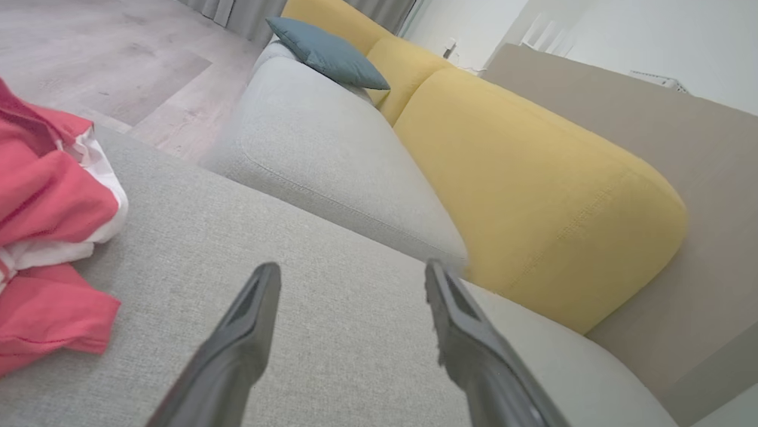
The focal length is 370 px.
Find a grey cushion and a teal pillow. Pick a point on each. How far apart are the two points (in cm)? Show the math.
Grey cushion: at (308, 145), depth ~ 71.4 cm
Teal pillow: at (322, 49), depth ~ 160.7 cm
Difference in the image plane ~ 65.8 cm
Depth difference = 160.7 - 71.4 = 89.3 cm
Total distance = sqrt(difference in the image plane**2 + depth difference**2) = sqrt(65.8**2 + 89.3**2) = 110.9 cm
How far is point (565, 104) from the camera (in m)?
1.25
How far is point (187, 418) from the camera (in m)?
0.06
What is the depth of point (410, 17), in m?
3.26
